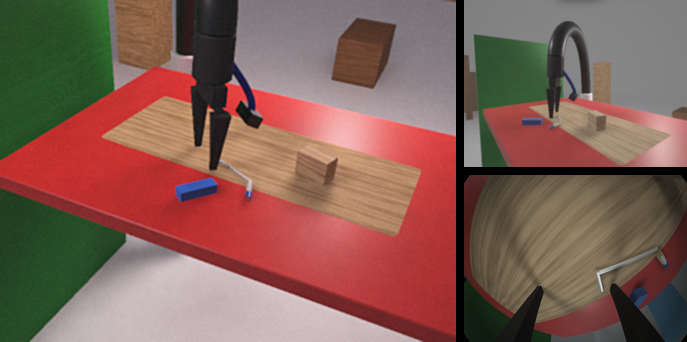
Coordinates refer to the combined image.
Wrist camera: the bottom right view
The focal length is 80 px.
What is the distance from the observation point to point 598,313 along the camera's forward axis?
0.418 ft

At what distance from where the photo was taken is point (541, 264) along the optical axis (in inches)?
3.02

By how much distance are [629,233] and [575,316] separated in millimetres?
156

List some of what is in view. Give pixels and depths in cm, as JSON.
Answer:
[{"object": "battery", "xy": [662, 258], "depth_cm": 6.5}, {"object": "hex key", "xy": [619, 265], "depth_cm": 7.4}, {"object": "block", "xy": [638, 296], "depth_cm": 8.8}]

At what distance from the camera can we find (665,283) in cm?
11.0

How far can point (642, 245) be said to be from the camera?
0.07 metres

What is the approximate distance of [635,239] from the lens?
6.6cm

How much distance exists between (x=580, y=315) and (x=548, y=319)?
0.07m

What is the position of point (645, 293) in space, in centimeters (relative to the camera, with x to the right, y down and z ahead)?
(10.6, 5.3, 8.7)

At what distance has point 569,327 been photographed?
17.2cm

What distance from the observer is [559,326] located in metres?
0.17

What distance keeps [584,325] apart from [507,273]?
0.20 metres

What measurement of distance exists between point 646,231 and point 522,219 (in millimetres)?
119

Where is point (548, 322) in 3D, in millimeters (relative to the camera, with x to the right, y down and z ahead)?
(-63, 151, 151)

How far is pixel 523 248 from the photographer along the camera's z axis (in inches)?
2.68
